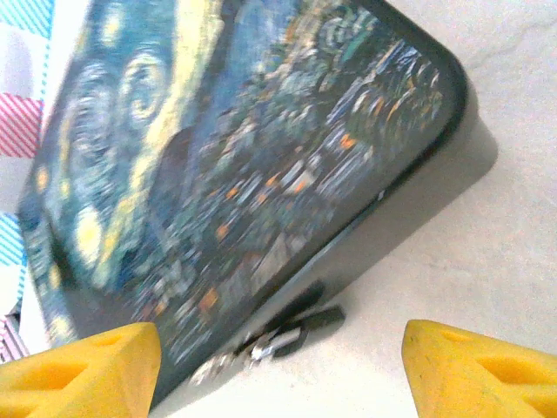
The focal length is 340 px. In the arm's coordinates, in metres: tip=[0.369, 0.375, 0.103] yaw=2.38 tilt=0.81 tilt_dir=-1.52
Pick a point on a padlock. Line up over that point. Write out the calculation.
Padlock: pixel (300, 333)
Where the gripper would land: (391, 291)
Error right in the picture ≈ -0.029 m
Error up in the picture ≈ -0.016 m
Picture right, in the arm's axes = (cos(yaw), sin(yaw)) = (cos(2.38), sin(2.38)) = (-0.724, 0.690)
Picture up, in the arm's axes = (-sin(yaw), cos(yaw)) = (-0.690, -0.724)
Move = error right × picture right + error up × picture up = -0.029 × (-0.724, 0.690) + (-0.016) × (-0.690, -0.724) = (0.032, -0.008) m
Target = tip + move = (0.369, 0.375) + (0.032, -0.008) = (0.401, 0.367) m
Length of the move = √(0.032² + (-0.008)²) = 0.033 m
Lined up to begin with (within 0.02 m)? 0.033 ≥ 0.02, so no
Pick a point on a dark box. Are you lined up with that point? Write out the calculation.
Dark box: pixel (244, 157)
Where the gripper would land: (391, 291)
Error right in the picture ≈ -0.014 m
Error up in the picture ≈ 0.053 m
Picture right, in the arm's axes = (cos(yaw), sin(yaw)) = (cos(2.38), sin(2.38)) = (-0.724, 0.690)
Picture up, in the arm's axes = (-sin(yaw), cos(yaw)) = (-0.690, -0.724)
Move = error right × picture right + error up × picture up = -0.014 × (-0.724, 0.690) + 0.053 × (-0.690, -0.724) = (-0.026, -0.048) m
Target = tip + move = (0.369, 0.375) + (-0.026, -0.048) = (0.343, 0.327) m
Length of the move = √((-0.026)² + (-0.048)²) = 0.055 m
Lined up (within 0.02 m)? 0.055 ≥ 0.02, so no
